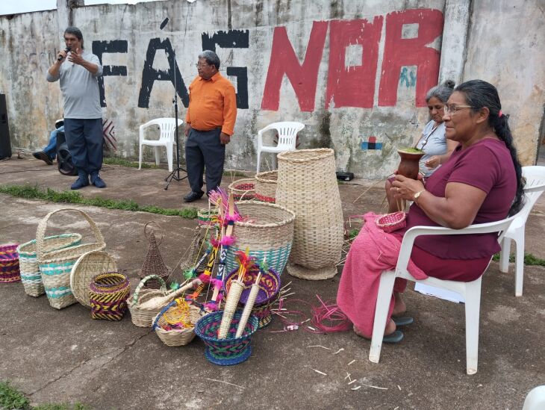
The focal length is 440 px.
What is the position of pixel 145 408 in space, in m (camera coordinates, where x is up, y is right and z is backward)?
(-0.93, -0.58, -1.98)

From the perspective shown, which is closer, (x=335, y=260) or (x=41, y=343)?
(x=41, y=343)

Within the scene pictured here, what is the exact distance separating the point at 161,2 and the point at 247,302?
22.8 feet

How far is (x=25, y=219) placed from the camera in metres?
4.75

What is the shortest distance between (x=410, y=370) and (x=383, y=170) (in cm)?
468

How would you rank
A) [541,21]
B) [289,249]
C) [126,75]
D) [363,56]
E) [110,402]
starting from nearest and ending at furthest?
[110,402]
[289,249]
[541,21]
[363,56]
[126,75]

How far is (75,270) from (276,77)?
5.11 m

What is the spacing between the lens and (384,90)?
6379mm

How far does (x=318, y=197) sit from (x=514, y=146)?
138 cm

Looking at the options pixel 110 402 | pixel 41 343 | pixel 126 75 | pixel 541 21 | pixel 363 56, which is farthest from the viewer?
pixel 126 75

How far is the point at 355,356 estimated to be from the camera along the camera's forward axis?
2389 mm

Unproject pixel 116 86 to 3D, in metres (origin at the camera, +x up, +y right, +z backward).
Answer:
(2.29, -3.02, -8.39)

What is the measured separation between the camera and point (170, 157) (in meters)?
7.36

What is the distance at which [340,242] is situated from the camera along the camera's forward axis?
3.34 m

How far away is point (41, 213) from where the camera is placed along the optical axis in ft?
16.2

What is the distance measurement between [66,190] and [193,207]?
2.16 metres

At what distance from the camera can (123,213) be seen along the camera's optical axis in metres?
5.01

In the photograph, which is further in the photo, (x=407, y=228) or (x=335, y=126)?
(x=335, y=126)

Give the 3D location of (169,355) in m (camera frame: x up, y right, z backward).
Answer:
(-0.82, -0.57, -2.38)

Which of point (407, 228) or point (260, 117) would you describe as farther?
point (260, 117)

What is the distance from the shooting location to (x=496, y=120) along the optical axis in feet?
6.75

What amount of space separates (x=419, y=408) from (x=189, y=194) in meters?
4.13

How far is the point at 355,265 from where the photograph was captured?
94.7 inches
